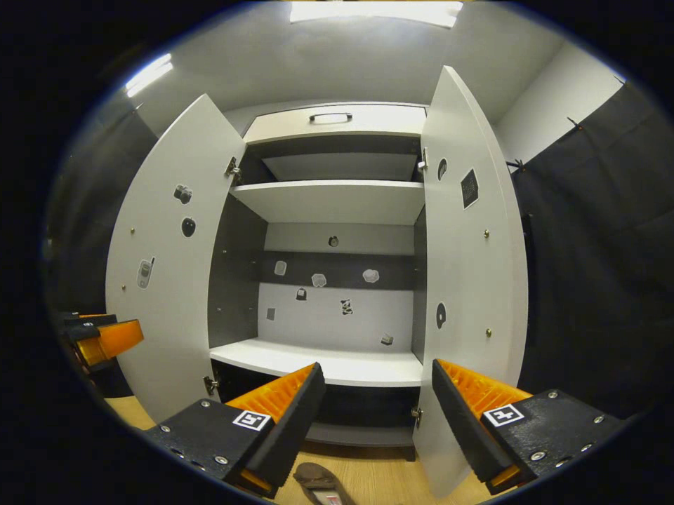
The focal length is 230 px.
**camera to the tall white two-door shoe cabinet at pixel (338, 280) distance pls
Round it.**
approximately 27 inches

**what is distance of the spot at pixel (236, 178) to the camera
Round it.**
approximately 19 inches

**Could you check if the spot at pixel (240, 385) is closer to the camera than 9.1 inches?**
no

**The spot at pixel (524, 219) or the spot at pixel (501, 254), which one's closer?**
the spot at pixel (501, 254)

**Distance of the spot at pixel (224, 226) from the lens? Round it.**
approximately 19 inches

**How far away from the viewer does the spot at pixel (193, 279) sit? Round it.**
approximately 15 inches

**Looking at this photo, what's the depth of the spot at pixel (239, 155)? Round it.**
approximately 19 inches

